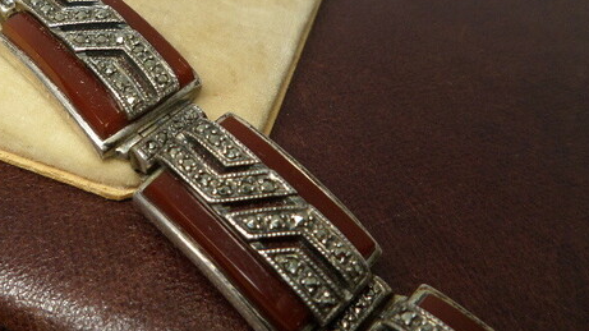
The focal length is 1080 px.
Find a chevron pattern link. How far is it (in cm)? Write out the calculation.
Position in the image: (270, 217)
Edge pixels: (180, 130), (354, 297)
Span in pixels = sqrt((354 - 180)**2 + (297 - 130)**2) = 241 px
True span ~ 1.9 cm
Distance = focal length * true span / span in pixels = 1080 * 1.9 / 241 = 8.5 cm
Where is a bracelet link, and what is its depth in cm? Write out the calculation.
Position in the image: (265, 234)
Edge pixels: (160, 129), (359, 329)
Span in pixels = sqrt((359 - 160)**2 + (329 - 129)**2) = 282 px
True span ~ 2.2 cm
Distance = focal length * true span / span in pixels = 1080 * 2.2 / 282 = 8.4 cm
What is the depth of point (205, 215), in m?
0.085
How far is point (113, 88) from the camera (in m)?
0.091
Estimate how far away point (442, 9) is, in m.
0.114
